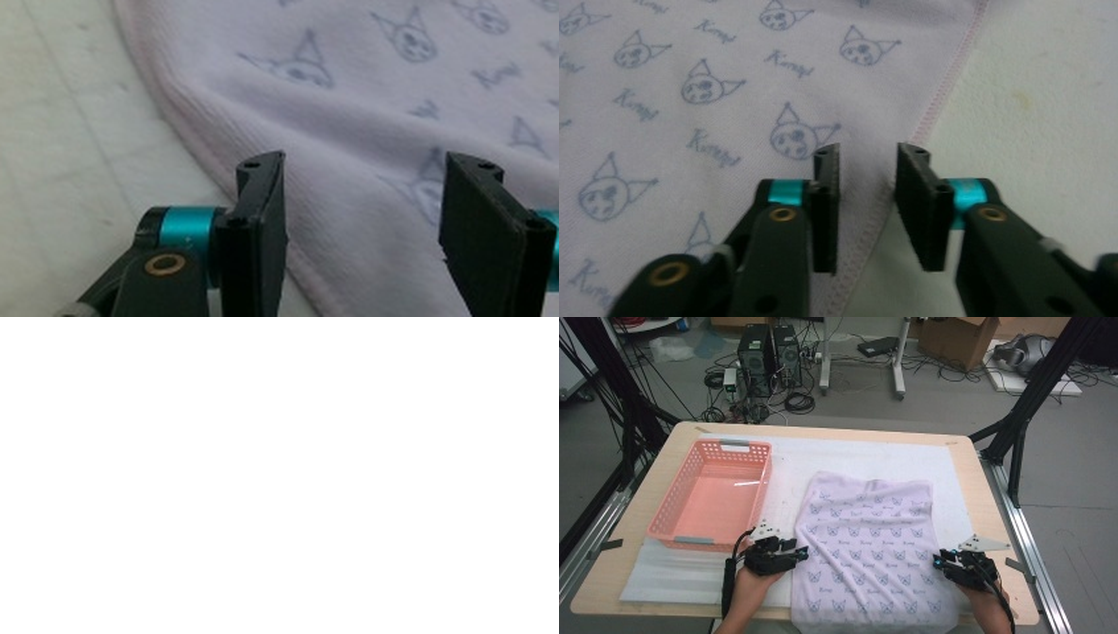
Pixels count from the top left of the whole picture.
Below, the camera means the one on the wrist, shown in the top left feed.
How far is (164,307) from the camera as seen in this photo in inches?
2.39

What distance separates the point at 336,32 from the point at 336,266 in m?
0.096

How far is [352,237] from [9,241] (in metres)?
0.074

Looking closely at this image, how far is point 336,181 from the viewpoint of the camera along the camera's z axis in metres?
0.112

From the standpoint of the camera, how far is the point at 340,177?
0.376ft

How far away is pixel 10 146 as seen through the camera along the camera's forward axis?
0.112 meters

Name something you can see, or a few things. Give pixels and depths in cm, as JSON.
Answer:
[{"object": "cloth", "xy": [460, 52], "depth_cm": 18.2}]

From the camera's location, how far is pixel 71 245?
0.336 feet

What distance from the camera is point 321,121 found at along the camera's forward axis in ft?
0.423

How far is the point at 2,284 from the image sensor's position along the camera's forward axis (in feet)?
0.312

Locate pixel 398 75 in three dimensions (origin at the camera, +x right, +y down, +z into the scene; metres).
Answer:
(0.044, -0.031, 0.164)

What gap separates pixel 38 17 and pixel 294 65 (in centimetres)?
7.6

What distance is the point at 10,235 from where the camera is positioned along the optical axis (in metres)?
0.101

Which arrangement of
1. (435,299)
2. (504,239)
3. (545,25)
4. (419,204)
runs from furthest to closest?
(545,25)
(419,204)
(435,299)
(504,239)

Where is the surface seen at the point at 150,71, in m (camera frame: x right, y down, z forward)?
(-0.037, -0.025, 0.133)

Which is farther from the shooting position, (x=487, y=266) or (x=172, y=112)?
(x=172, y=112)
